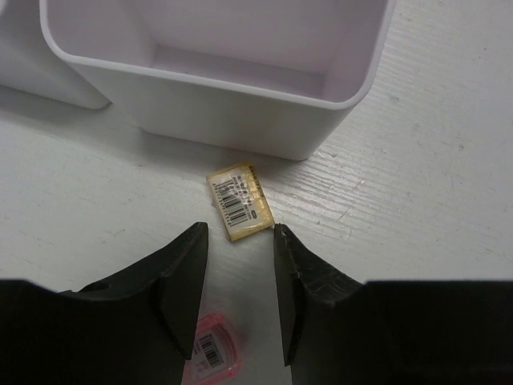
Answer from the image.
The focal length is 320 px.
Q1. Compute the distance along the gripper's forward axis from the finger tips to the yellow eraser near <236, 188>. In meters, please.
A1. I'd say 0.011 meters.

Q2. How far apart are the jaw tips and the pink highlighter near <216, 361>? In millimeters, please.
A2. I estimate 57 millimeters.

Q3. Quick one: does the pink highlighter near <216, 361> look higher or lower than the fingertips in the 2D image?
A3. The pink highlighter near <216, 361> is lower in the 2D image.

